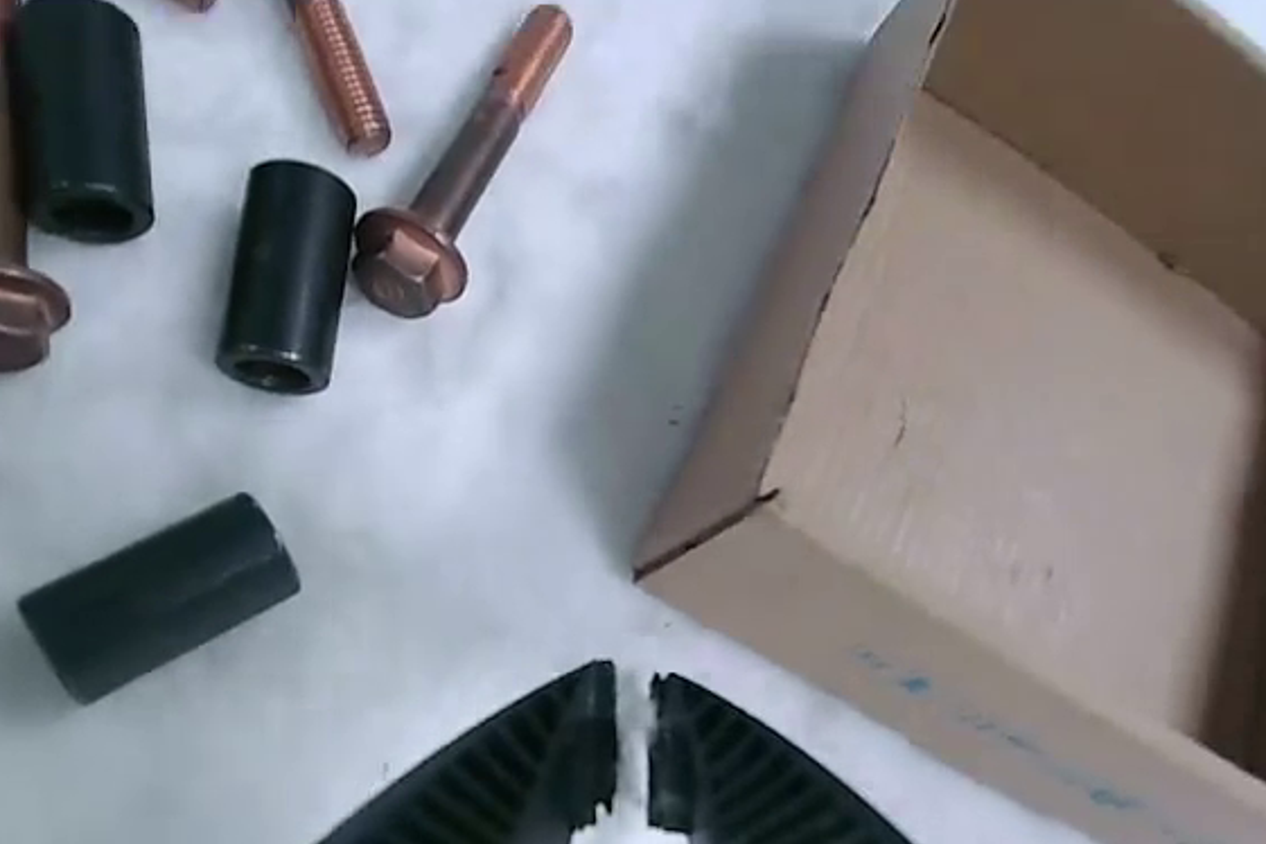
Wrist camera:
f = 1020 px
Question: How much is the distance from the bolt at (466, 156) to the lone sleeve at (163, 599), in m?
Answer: 0.091 m

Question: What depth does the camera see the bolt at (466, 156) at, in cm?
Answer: 18.1 cm

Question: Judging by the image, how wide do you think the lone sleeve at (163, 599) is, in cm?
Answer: 1.7 cm

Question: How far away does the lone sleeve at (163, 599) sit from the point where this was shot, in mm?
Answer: 143 mm

